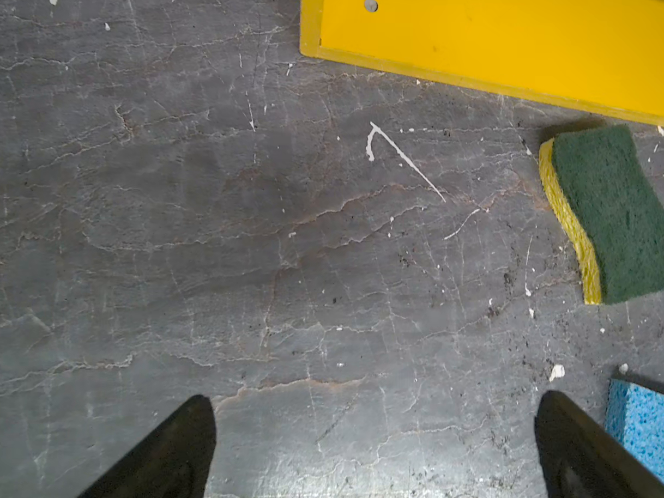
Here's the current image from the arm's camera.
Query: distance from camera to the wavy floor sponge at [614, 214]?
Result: Around 24.6 cm.
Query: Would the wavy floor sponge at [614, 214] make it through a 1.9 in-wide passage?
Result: no
